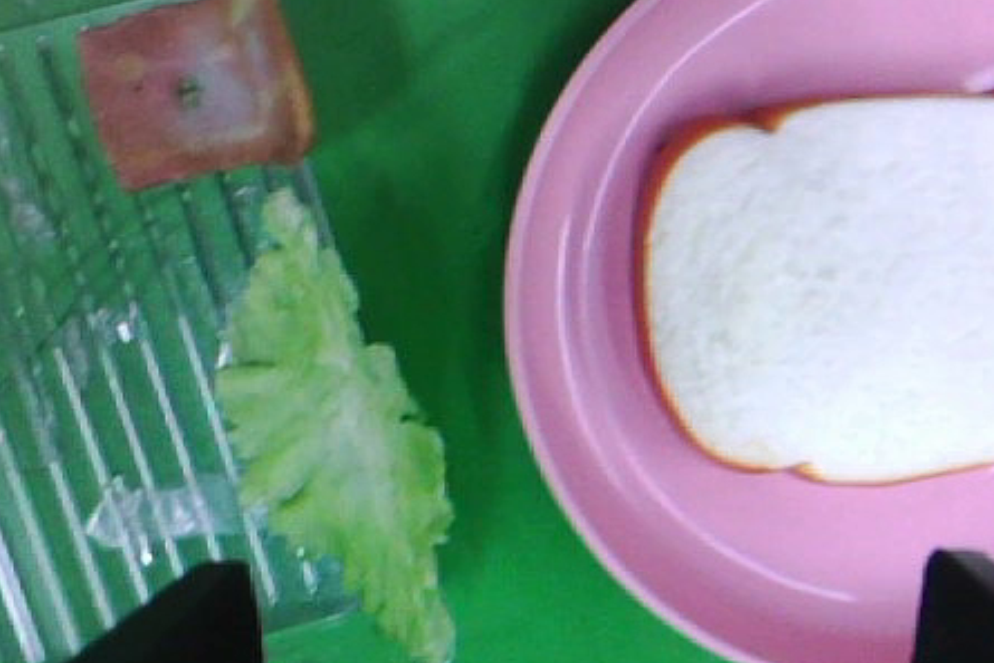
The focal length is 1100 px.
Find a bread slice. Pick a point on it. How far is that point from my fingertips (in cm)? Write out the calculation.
Where the fingertips would meet: at (584, 633), depth ≈ 12.1 cm
Bread slice: at (903, 284), depth ≈ 27.7 cm
Forward = object depth - fingertip depth = 27.7 - 12.1 = 15.6 cm
Right of the fingertips ≈ 8.0 cm
Down from the fingertips ≈ -4.7 cm
Total distance = sqrt(forward^2 + right^2 + down^2) = sqrt(15.6^2 + 8.0^2 + (-4.7)^2) = 18.2 cm
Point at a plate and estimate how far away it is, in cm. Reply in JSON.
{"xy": [570, 304], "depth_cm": 28.9}
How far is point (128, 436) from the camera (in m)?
0.296
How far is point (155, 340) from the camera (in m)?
0.293
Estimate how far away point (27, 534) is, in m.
0.298
